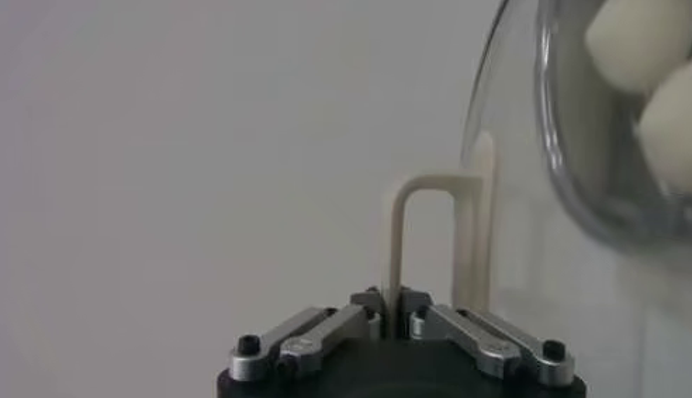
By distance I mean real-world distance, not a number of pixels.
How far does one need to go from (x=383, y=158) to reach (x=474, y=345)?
16.30 inches

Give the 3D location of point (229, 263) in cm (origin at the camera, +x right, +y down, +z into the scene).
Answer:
(-14.5, 8.1, 59.3)

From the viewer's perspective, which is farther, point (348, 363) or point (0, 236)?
point (0, 236)

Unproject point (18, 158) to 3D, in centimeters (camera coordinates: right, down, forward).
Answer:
(-41.2, -5.2, 60.0)

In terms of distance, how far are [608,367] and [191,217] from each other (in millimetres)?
551

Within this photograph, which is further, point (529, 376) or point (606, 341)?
point (606, 341)

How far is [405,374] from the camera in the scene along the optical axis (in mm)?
155

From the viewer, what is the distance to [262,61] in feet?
1.83

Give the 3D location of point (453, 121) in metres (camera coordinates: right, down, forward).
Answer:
(0.131, -0.094, 0.553)

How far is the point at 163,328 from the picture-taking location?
0.61 meters

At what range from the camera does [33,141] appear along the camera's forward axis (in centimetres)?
59.6

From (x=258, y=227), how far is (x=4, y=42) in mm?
385

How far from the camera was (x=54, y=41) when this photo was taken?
0.58 meters

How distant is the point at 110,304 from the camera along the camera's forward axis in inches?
24.11

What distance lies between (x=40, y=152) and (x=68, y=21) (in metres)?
0.17

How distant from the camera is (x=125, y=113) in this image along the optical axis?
0.58 metres

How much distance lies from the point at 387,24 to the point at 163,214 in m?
0.36

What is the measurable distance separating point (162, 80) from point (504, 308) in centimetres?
50.7

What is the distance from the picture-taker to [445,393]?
0.14 metres

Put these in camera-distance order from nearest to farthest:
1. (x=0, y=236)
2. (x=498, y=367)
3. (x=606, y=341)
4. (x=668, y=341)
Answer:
(x=498, y=367) < (x=668, y=341) < (x=606, y=341) < (x=0, y=236)

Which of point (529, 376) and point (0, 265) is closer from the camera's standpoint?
point (529, 376)

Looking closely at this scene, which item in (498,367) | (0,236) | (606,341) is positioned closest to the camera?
(498,367)

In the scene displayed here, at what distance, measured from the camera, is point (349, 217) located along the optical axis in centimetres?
57.5
